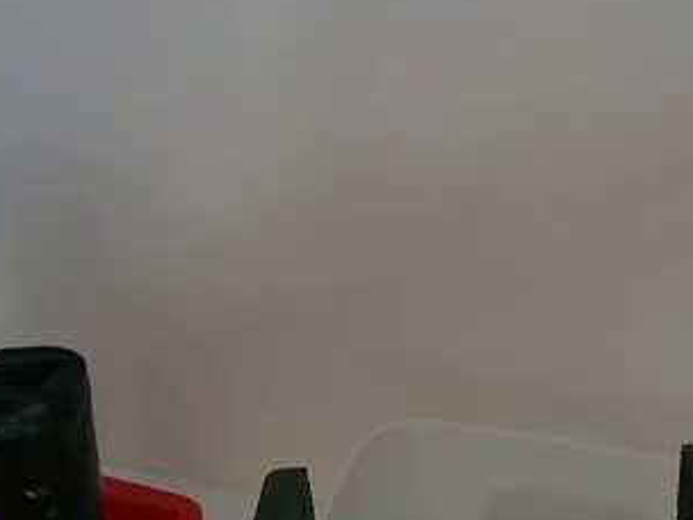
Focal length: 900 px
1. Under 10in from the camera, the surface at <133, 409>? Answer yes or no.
no
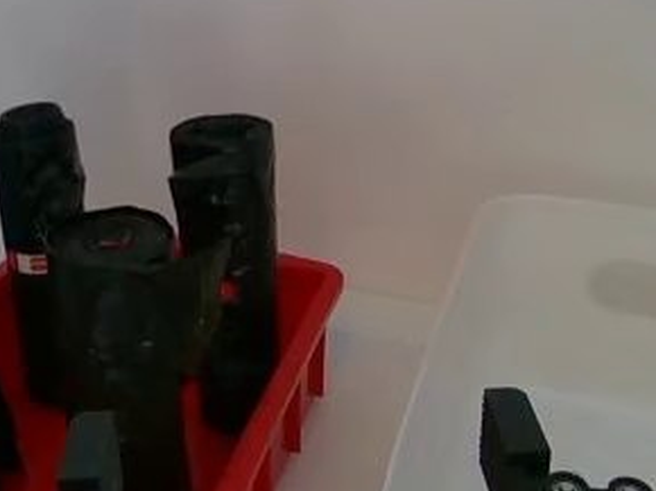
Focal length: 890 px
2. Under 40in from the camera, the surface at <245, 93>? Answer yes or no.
yes
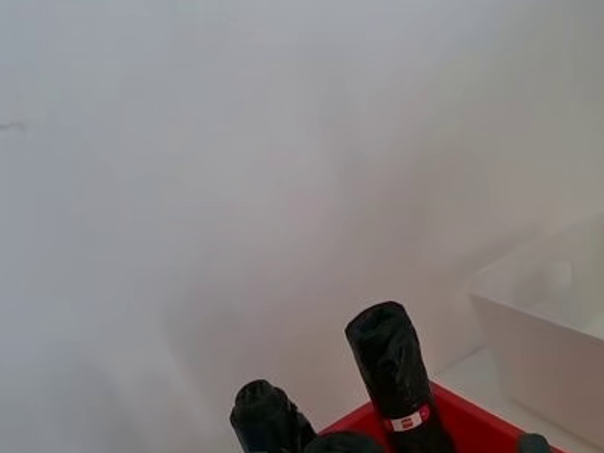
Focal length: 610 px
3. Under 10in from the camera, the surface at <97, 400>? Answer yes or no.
no
